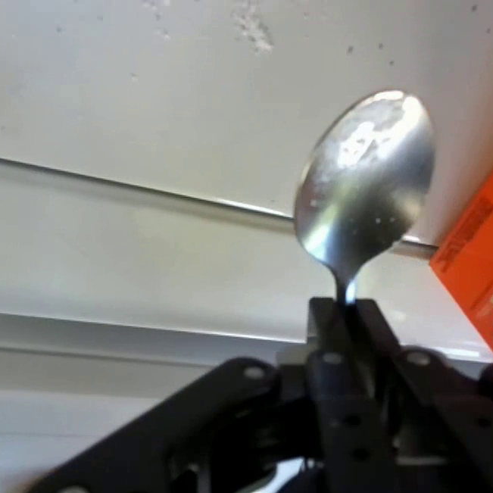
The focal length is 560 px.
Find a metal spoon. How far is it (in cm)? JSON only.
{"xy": [362, 191], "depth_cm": 15.0}
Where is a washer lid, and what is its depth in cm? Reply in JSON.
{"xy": [177, 97], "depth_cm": 24.6}
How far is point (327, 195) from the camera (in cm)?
15.0
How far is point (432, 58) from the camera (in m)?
0.256
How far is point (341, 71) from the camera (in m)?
0.253
